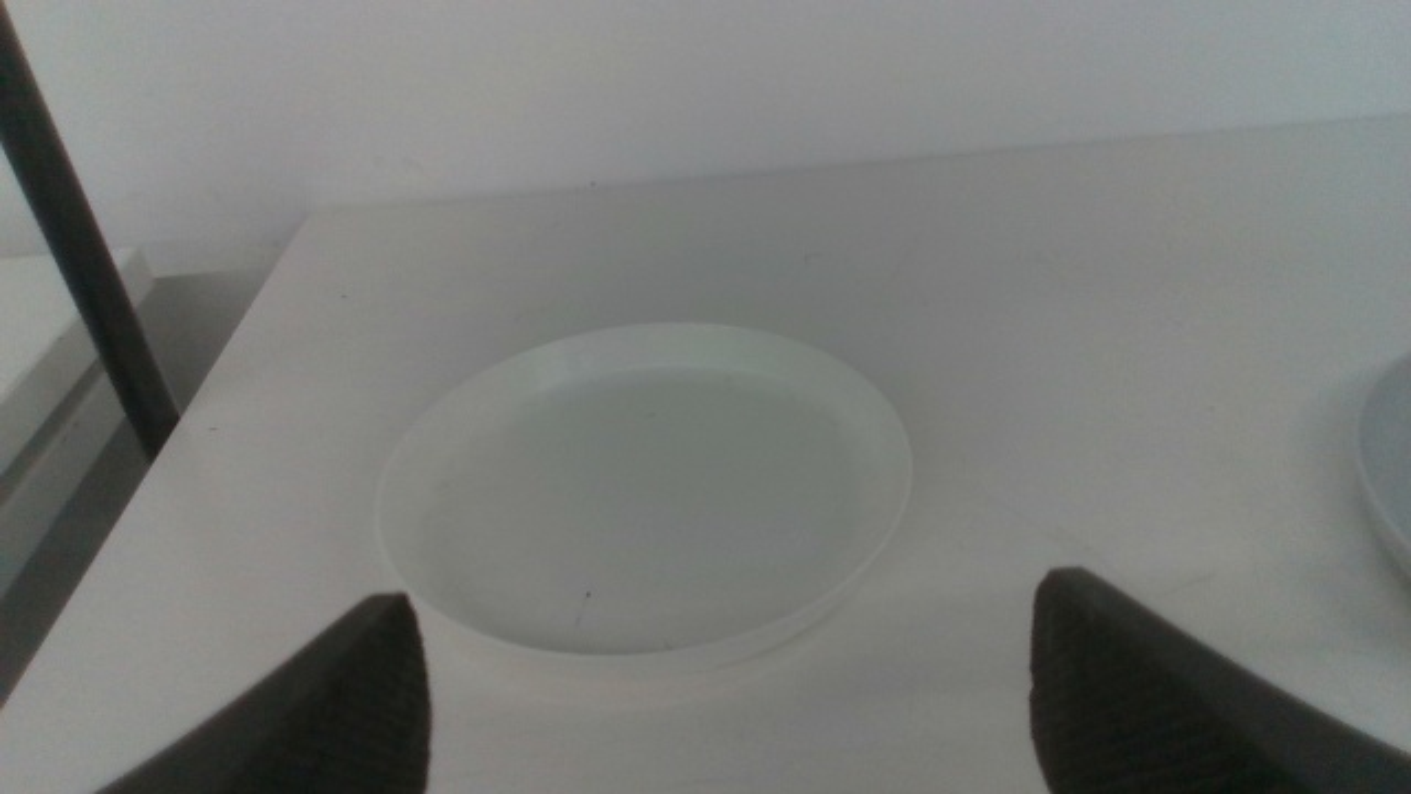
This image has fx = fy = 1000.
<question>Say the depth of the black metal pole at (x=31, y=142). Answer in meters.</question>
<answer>Approximately 0.361 metres.</answer>
